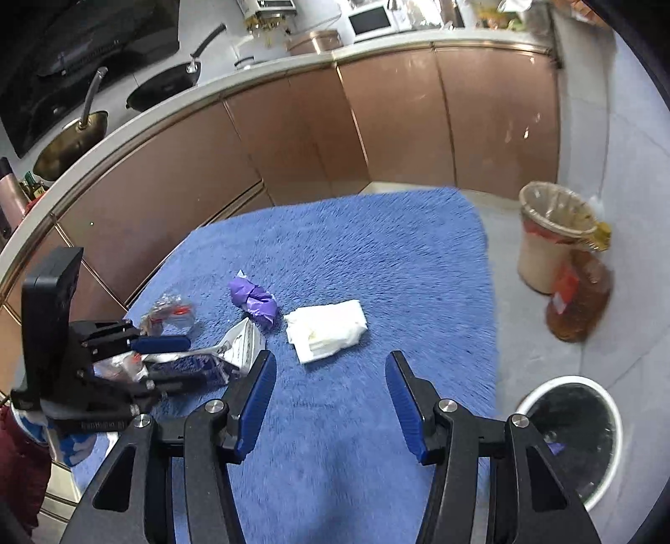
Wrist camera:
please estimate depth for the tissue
Maybe 20.8 centimetres.

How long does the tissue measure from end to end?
About 7.2 centimetres, I think.

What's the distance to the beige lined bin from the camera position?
Around 48.9 centimetres.

